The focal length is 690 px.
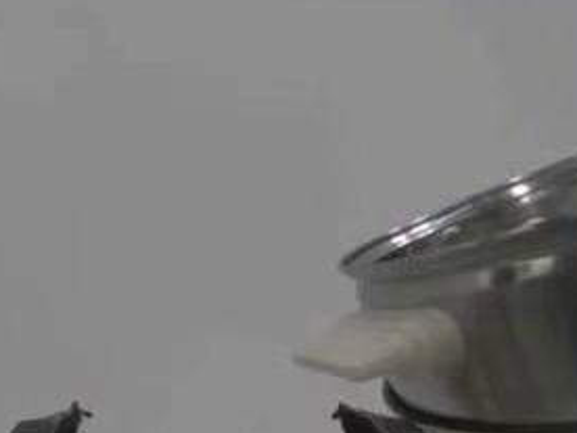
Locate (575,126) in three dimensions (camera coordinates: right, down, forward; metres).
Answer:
(0.279, -0.087, 0.742)

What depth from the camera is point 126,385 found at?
65.1 cm

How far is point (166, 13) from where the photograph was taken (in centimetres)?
66.4

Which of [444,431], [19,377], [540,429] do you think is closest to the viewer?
[540,429]

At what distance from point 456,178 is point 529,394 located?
485mm

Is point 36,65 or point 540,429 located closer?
point 540,429

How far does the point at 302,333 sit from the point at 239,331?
62mm

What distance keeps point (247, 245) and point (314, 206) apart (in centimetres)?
7.6

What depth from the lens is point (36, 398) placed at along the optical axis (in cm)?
63.2

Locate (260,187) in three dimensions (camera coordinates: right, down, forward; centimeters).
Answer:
(-3.0, -2.8, 68.0)

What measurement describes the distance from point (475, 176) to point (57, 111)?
0.41 metres

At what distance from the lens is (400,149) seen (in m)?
0.71

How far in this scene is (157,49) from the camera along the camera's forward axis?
2.172 feet

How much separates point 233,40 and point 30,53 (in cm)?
19.5

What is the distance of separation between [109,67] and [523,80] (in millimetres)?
407

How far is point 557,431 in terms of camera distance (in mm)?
245

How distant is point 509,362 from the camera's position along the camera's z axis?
0.25 meters

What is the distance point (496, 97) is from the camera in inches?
28.63

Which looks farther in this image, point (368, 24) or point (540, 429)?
point (368, 24)

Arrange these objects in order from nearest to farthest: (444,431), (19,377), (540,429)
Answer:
(540,429) → (444,431) → (19,377)

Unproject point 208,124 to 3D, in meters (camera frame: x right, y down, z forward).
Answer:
(-0.080, -0.089, 0.671)

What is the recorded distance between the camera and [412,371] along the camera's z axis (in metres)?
0.27

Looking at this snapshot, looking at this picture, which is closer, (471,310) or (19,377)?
(471,310)
